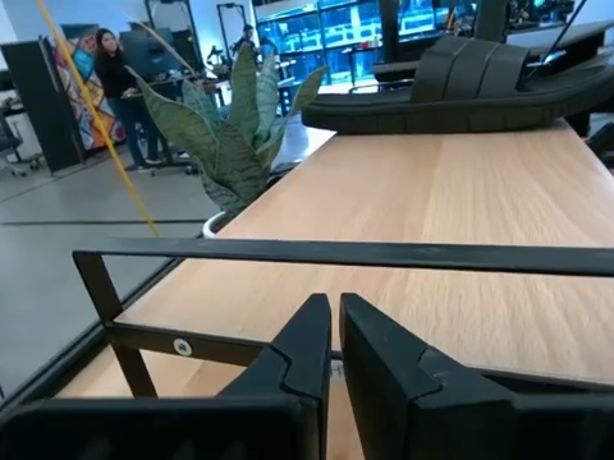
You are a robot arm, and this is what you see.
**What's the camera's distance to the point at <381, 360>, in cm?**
About 7.1cm.

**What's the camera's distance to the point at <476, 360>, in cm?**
About 13.0cm.

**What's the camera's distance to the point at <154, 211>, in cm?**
About 335.0cm.

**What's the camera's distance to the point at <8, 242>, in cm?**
About 325.4cm.

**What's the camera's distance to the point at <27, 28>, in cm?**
About 441.2cm.

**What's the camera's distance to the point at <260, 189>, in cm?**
About 42.4cm.

